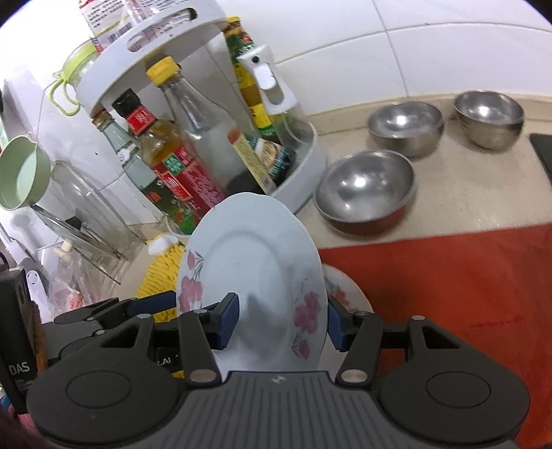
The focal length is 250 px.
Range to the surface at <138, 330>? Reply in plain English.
Close to 79 millimetres.
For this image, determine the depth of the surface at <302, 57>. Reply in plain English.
Maybe 375 millimetres.
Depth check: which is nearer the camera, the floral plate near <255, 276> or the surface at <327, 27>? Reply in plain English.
The floral plate near <255, 276> is nearer the lens.
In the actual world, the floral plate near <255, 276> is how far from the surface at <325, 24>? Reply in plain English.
I get 412 millimetres.
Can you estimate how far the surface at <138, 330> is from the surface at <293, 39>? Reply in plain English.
Somewhere around 473 millimetres.
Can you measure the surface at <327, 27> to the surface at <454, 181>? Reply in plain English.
Around 312 millimetres.
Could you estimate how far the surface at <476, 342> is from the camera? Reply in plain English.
About 151 millimetres from the camera.
